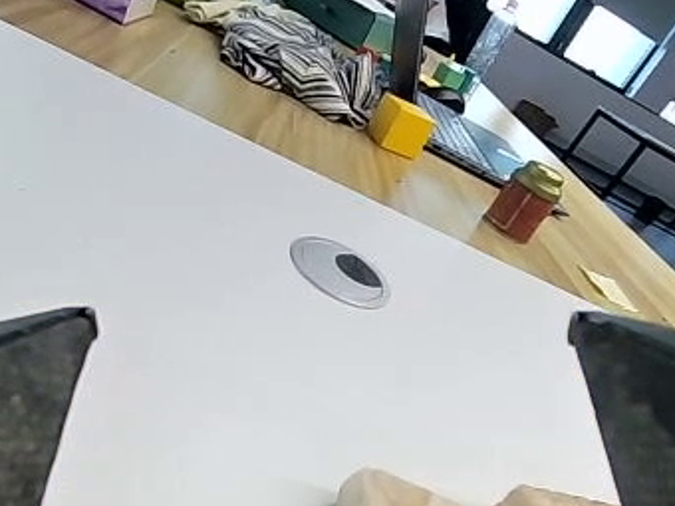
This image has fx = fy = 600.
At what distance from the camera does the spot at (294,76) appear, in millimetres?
635 millimetres
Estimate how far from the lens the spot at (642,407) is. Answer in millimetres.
76 millimetres
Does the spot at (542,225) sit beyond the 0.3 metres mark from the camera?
yes
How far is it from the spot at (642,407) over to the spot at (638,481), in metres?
0.010 metres
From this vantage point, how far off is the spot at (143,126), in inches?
14.4 inches
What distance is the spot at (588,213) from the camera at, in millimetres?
889 millimetres
